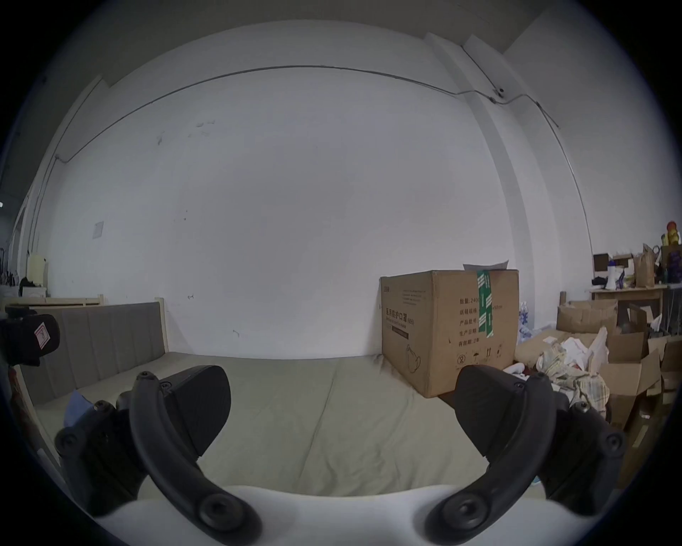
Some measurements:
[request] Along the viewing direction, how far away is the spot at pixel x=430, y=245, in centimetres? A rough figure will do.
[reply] Approx. 136 cm
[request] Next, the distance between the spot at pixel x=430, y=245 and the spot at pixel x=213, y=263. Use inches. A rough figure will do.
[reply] Approx. 59 in
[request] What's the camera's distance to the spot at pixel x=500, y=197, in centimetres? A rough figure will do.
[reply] Approx. 155 cm
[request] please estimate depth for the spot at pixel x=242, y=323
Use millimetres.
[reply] Approx. 1135 mm
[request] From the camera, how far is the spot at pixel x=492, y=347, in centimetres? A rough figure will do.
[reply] Approx. 68 cm
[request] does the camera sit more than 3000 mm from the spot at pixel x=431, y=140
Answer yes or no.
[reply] No
